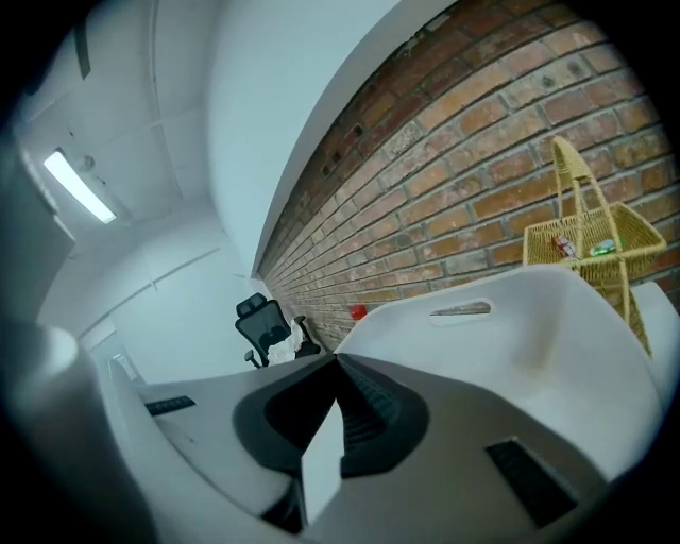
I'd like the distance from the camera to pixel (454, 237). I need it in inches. The depth is 13.3 inches.
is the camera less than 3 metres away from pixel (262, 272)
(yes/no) yes
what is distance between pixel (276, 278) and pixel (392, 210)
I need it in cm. Straight line: 149.7 centimetres.
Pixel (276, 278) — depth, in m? Close to 1.648 metres.
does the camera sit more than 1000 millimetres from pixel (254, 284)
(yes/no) yes
